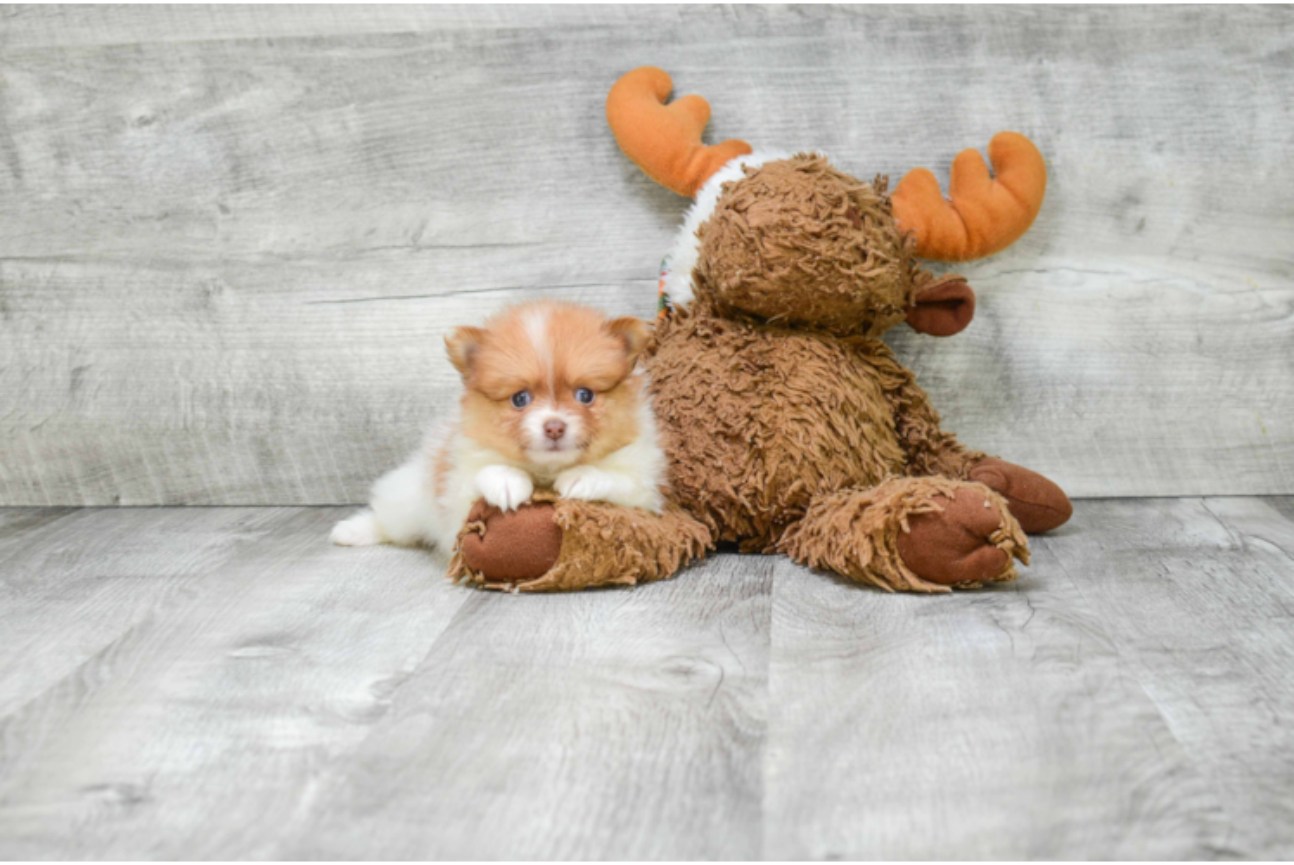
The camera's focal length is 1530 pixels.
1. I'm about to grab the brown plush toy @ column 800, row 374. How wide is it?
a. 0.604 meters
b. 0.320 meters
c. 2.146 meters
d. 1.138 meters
b. 0.320 meters
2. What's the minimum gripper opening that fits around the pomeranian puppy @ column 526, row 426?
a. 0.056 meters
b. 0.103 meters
b. 0.103 meters
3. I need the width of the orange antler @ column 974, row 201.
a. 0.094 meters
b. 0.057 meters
b. 0.057 meters
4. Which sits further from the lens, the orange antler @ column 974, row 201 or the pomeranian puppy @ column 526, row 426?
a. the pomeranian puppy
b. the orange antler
b. the orange antler
